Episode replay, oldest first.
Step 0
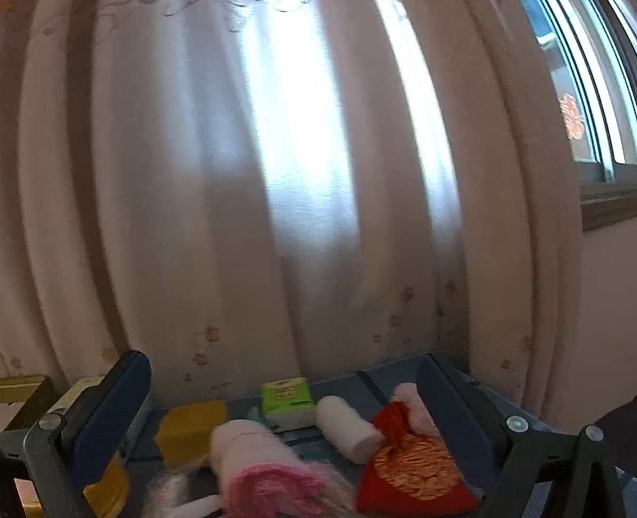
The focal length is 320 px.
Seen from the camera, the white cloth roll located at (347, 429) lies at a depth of 23.5 cm.
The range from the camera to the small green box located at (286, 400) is 29.1 cm.
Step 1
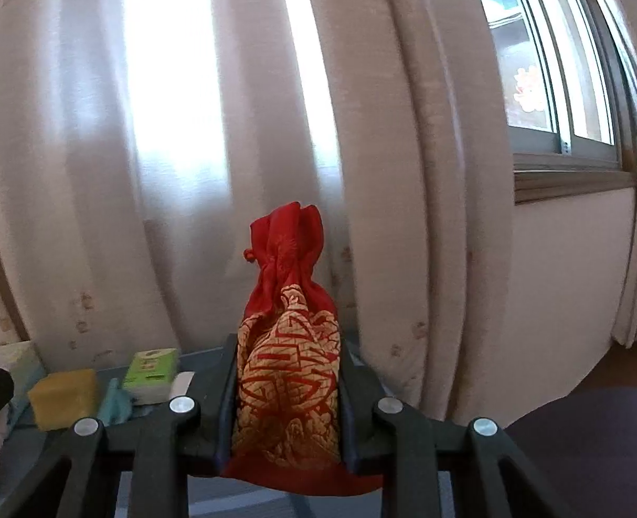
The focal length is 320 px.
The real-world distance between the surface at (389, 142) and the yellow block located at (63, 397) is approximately 32.9 cm.
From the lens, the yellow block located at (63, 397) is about 18.3 cm away.
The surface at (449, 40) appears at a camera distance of 26.4 cm.
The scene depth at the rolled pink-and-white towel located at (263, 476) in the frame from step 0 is 13.8 cm.
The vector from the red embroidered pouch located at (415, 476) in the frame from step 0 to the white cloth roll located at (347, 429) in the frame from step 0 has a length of 8.3 cm.
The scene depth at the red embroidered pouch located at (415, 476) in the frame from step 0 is 16.0 cm.
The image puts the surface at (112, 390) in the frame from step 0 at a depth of 7.3 cm.
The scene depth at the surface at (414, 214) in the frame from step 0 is 36.0 cm.
